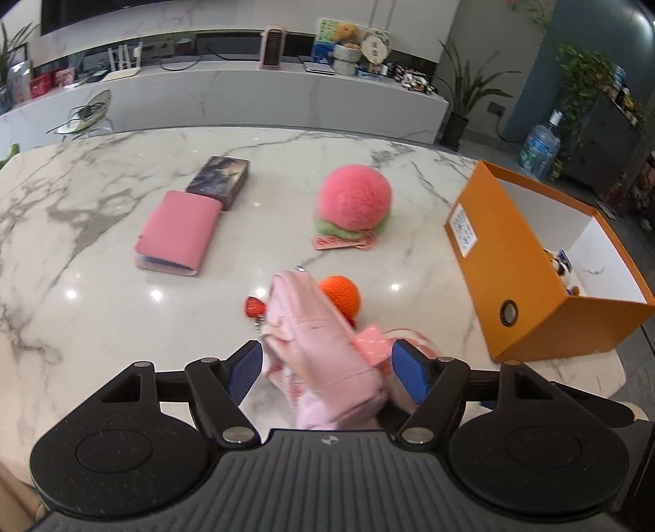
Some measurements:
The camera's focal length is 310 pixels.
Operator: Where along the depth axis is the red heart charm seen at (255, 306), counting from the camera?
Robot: 26.5 centimeters.
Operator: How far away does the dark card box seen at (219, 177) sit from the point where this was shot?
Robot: 35.1 centimeters.
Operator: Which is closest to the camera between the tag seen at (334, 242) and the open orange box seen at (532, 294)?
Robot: The open orange box.
